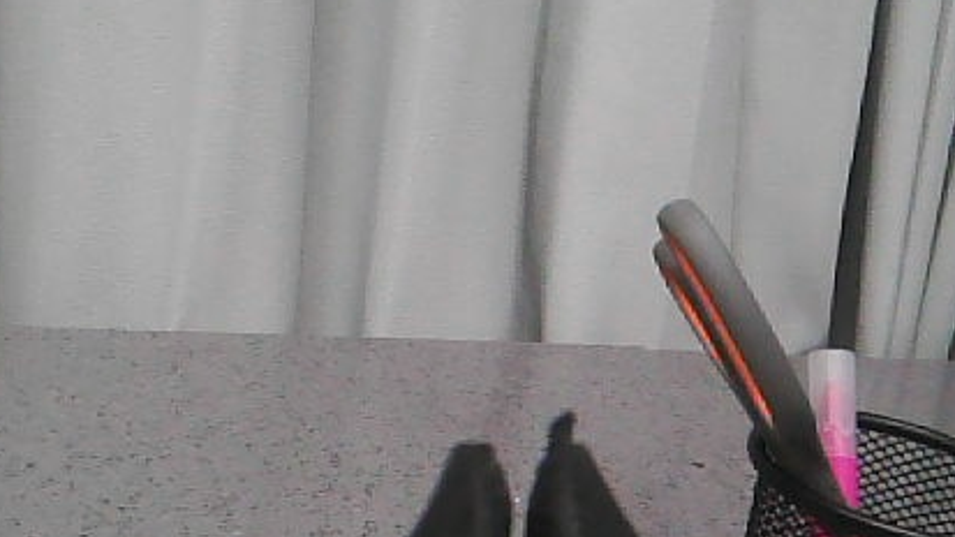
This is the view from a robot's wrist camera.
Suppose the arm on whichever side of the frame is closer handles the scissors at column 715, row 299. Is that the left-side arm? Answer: no
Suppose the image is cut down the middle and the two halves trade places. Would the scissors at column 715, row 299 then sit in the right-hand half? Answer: no
